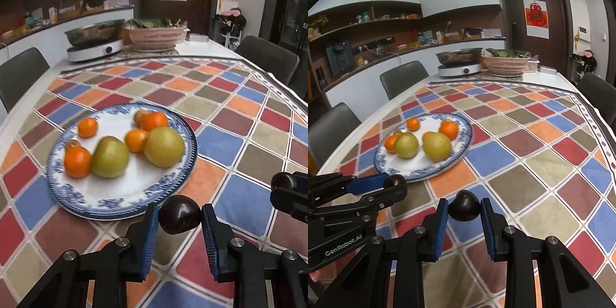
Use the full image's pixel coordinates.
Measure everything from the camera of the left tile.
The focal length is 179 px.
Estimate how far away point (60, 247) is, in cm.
14.9
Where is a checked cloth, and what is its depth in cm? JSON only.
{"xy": [240, 146], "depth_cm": 26.5}
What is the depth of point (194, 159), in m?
0.22
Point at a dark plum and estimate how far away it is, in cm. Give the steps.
Location: (179, 214)
Edge pixels: (173, 195), (184, 232)
Span in pixels = √((184 − 173)² + (232 − 195)²) = 39 px
True span ≈ 2.6 cm
Depth = focal length × true span / span in pixels = 179 × 2.6 / 39 = 11.9 cm
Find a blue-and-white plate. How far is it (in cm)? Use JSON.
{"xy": [123, 207], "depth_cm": 17.6}
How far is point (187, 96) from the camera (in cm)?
35.8
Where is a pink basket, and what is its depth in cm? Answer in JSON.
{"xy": [157, 35], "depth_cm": 52.3}
